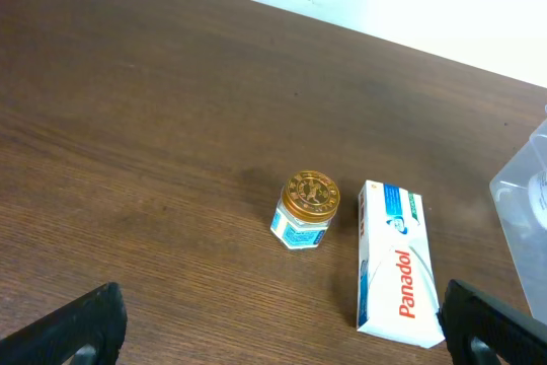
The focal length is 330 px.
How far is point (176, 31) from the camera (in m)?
0.43
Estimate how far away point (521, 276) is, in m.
0.28
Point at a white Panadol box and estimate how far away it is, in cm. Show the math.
Pixel: (397, 290)
Edges: (360, 264), (430, 264)
Size in pixels = 430 − 360 = 70 px
Physical size ≈ 5.0 cm
Depth = focal length × physical size / size in pixels = 330 × 5.0 / 70 = 23.6 cm
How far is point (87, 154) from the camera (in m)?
0.27
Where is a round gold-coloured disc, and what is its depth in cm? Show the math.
Pixel: (311, 192)
Edges: (283, 187), (337, 205)
Size in pixels = √((337 − 283)² + (205 − 187)²) = 57 px
Physical size ≈ 3.8 cm
Depth = focal length × physical size / size in pixels = 330 × 3.8 / 57 = 22.0 cm
